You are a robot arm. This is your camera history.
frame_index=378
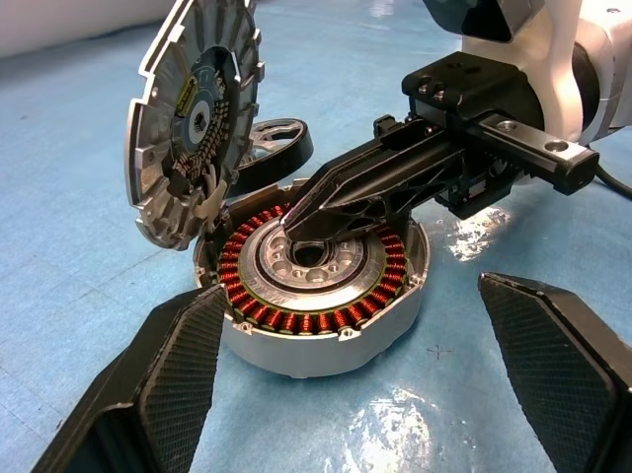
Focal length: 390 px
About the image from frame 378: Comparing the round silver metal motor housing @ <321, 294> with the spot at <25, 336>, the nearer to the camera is the round silver metal motor housing @ <321, 294>.
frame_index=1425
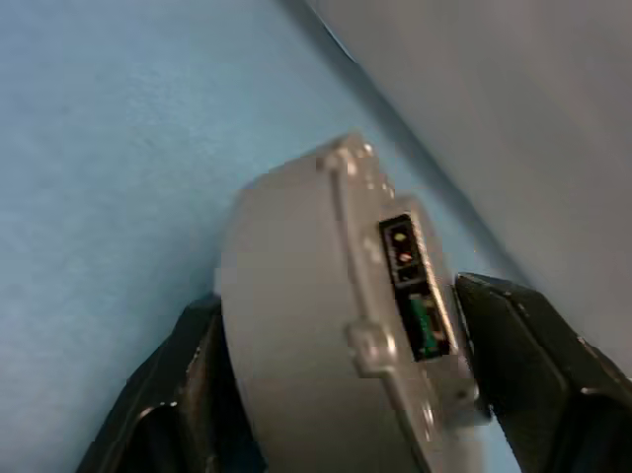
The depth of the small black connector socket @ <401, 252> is eight centimetres.
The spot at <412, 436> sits six centimetres from the camera.
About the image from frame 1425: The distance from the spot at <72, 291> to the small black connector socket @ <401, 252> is eight centimetres.
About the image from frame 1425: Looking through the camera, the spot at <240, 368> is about seven centimetres away.
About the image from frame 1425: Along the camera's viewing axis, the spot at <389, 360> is six centimetres out.
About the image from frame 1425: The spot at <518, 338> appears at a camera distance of seven centimetres.
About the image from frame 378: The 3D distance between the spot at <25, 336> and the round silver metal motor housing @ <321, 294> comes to thirteen centimetres.
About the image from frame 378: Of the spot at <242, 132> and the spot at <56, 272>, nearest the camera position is the spot at <242, 132>.
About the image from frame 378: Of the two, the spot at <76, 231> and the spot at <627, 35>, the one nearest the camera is the spot at <627, 35>.
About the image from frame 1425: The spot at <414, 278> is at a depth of eight centimetres.
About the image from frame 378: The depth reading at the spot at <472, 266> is nineteen centimetres.
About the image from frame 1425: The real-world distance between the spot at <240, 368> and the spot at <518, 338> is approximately five centimetres.
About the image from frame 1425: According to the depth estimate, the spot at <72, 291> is nine centimetres from the camera.
